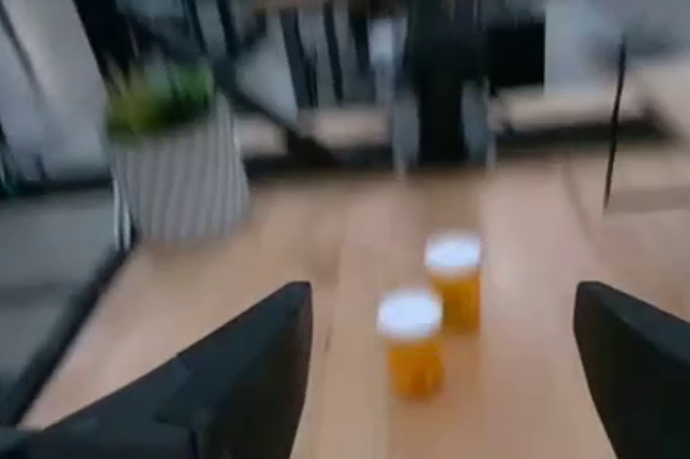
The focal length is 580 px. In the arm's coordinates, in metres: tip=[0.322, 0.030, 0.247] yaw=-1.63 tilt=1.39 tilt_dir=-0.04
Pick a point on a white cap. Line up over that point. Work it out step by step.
White cap: pixel (408, 308)
Spot straight below the gripper: below the picture
Gap right in the picture ≈ -0.031 m
Gap up in the picture ≈ 0.233 m
Picture right, in the arm's axes = (cos(yaw), sin(yaw)) = (cos(-1.63), sin(-1.63)) = (-0.059, -0.998)
Picture up, in the arm's axes = (-sin(yaw), cos(yaw)) = (0.998, -0.059)
Move = gap right × picture right + gap up × picture up = -0.031 × (-0.059, -0.998) + 0.233 × (0.998, -0.059) = (0.234, 0.017) m
Target = tip + move = (0.322, 0.030) + (0.234, 0.017) = (0.556, 0.047) m
Length of the move = √(0.234² + 0.017²) = 0.235 m
Lined up before moving (within 0.02 m)? 0.235 ≥ 0.02, so no
